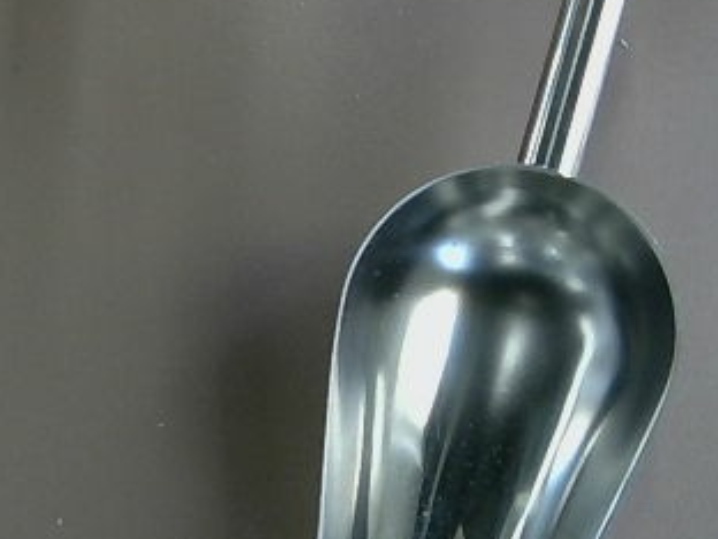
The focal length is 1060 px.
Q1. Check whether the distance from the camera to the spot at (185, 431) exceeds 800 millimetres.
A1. No.

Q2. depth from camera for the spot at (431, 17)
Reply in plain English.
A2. The estimated depth of the spot at (431, 17) from the camera is 376 millimetres.

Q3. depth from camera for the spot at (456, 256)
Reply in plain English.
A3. The camera is separated from the spot at (456, 256) by 322 millimetres.

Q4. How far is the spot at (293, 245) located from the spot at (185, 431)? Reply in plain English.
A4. A straight line from the spot at (293, 245) to the spot at (185, 431) would be 71 millimetres long.

